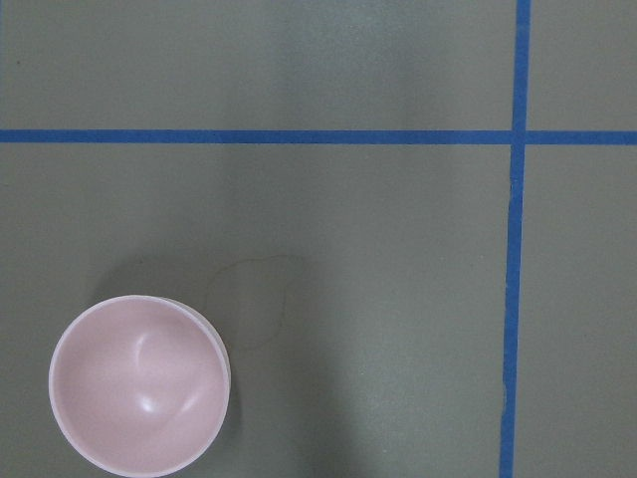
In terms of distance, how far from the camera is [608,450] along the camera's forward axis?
33.6 cm

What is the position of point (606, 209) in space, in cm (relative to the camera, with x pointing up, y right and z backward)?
(2.0, 20.7, -32.9)

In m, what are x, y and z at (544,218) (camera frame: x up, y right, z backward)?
(0.014, 0.163, -0.332)

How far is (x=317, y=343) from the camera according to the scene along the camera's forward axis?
34.7 centimetres

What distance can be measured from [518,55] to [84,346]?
1.204ft

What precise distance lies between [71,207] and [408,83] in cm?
27.2

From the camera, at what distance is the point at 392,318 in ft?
1.122

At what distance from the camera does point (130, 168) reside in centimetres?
34.9

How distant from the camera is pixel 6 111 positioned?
13.89 inches

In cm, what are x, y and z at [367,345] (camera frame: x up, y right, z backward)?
(-8.1, 3.7, -34.4)

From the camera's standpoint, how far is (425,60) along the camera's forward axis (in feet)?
1.089

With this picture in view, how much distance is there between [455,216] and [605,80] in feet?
0.466

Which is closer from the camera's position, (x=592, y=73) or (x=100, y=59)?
(x=592, y=73)

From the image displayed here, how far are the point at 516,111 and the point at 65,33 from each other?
0.341 m

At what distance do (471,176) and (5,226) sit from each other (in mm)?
358

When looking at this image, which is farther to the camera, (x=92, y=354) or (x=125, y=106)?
(x=125, y=106)

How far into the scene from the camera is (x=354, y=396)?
0.346 metres

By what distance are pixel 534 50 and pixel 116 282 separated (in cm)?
35.4

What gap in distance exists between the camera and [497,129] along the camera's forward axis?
33.1cm

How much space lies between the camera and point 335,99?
0.337m
